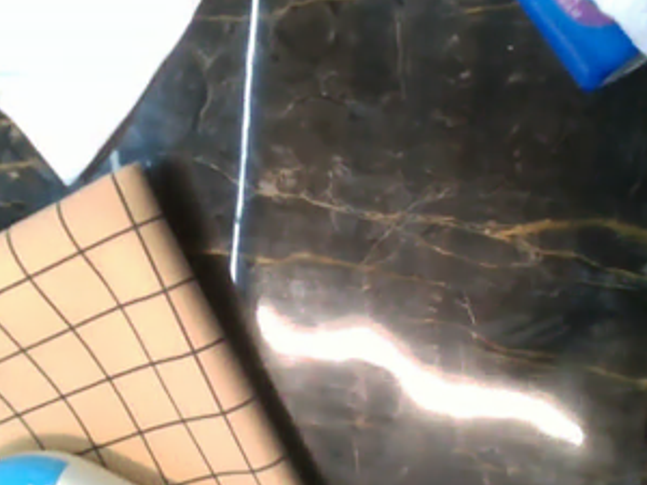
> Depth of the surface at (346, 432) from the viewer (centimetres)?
Depth: 34.2 centimetres.
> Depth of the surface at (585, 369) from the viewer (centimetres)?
Depth: 30.6 centimetres.
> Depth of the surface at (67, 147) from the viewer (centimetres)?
Depth: 35.6 centimetres.
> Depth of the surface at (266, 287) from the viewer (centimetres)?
Depth: 34.1 centimetres.
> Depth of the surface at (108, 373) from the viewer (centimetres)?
Depth: 36.2 centimetres.
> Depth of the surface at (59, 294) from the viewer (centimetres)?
Depth: 35.0 centimetres.
